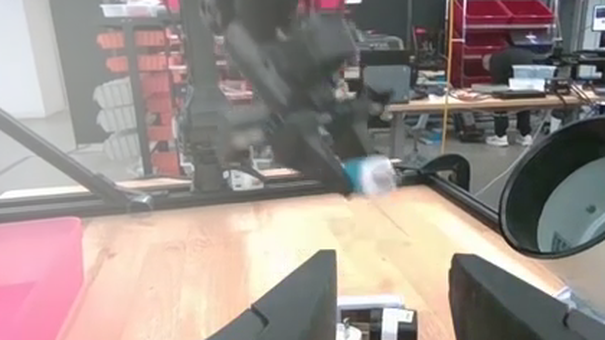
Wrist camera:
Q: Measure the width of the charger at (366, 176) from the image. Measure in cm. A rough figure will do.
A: 4 centimetres
